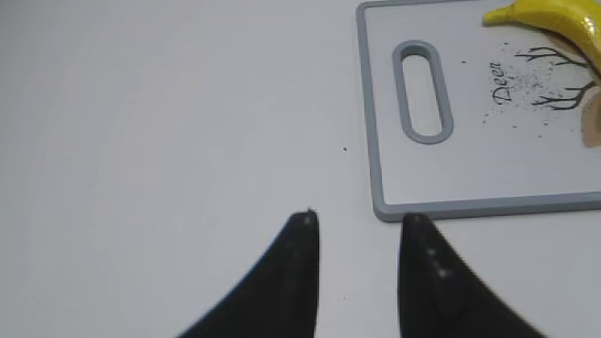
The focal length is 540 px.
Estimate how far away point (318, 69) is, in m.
0.460
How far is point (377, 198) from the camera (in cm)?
37.1
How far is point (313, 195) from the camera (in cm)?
38.3
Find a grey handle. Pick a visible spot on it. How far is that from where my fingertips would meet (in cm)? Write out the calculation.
Where the fingertips would meet: at (359, 257), depth ≈ 12.0 cm
Grey handle: at (411, 47), depth ≈ 46.6 cm
Ahead = object depth − fingertip depth = 46.6 − 12.0 = 34.6 cm
Right of the fingertips ≈ 5.0 cm
Down from the fingertips ≈ -8.7 cm
Distance = √(ahead² + right² + down²) = √(34.6² + 5.0² + (-8.7)²) = 36.0 cm
